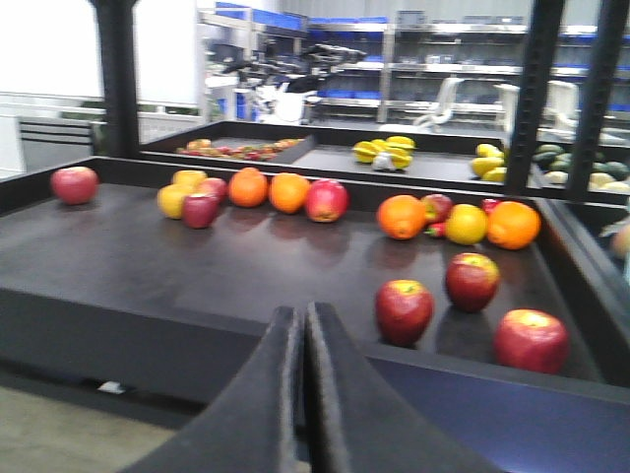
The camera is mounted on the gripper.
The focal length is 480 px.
Query: What's the z-distance of the spot at (250, 209) from the camera? Round it.
Result: 1.17 metres
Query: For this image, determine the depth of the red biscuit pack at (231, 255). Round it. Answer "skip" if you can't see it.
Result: skip
Query: Find any apples and give the pixel. Answer "skip" if you can't see it.
Result: (404, 310)
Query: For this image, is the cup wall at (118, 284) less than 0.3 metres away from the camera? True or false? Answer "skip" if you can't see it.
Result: skip
